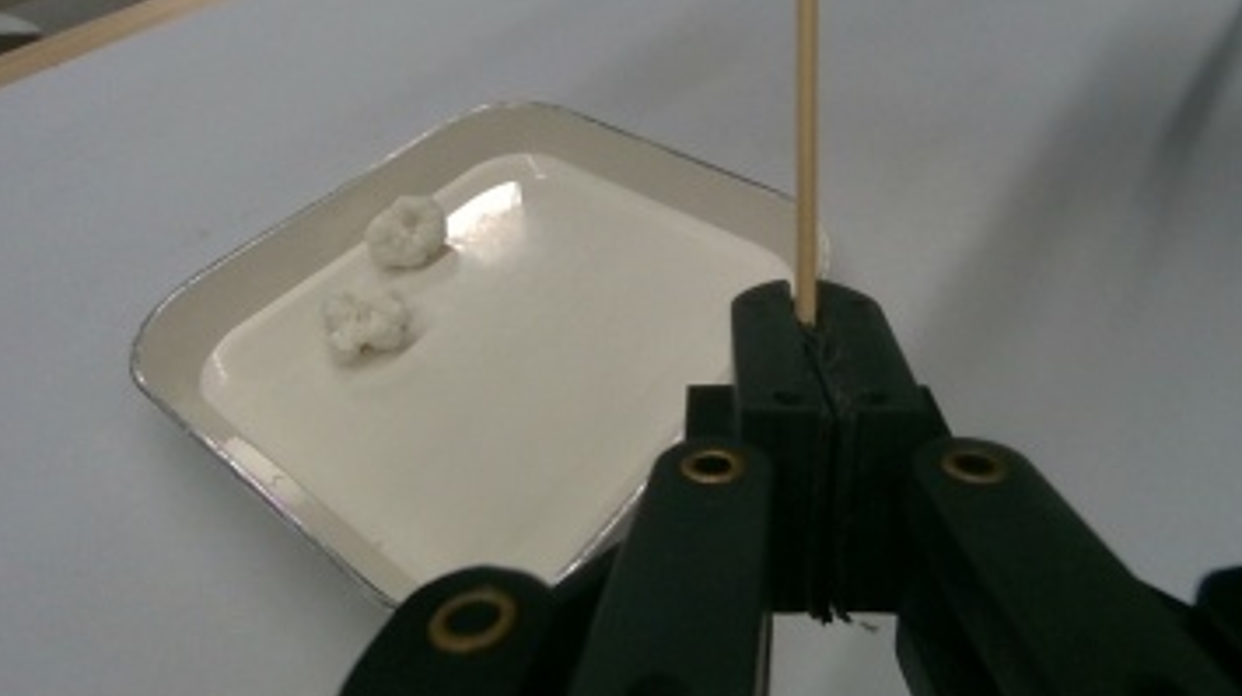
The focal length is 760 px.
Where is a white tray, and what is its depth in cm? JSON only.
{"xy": [449, 452], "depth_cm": 19.2}
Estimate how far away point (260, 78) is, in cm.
33.4
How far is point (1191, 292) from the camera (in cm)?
22.3
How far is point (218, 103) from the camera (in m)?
0.321
